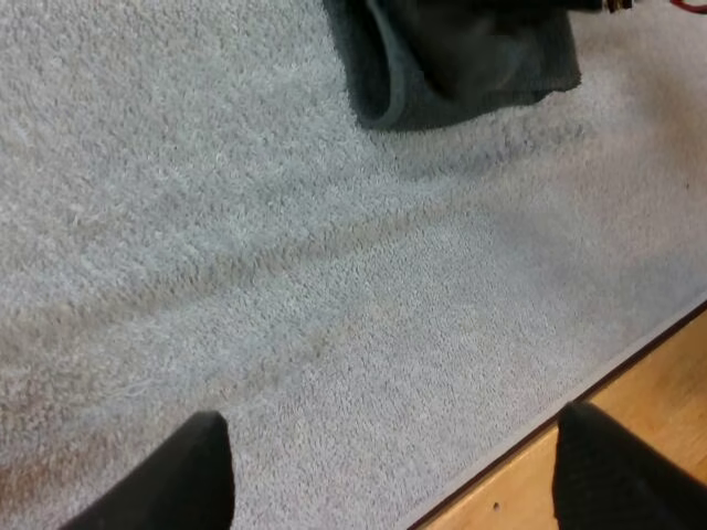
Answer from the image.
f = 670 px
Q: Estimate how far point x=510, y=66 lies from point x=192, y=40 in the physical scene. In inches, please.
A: 6.1
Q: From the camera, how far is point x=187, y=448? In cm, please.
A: 8.7
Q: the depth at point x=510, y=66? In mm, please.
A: 339
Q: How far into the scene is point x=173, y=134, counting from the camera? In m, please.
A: 0.271
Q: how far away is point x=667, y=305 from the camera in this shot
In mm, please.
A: 466
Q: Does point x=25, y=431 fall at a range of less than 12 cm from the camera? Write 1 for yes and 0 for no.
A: 0
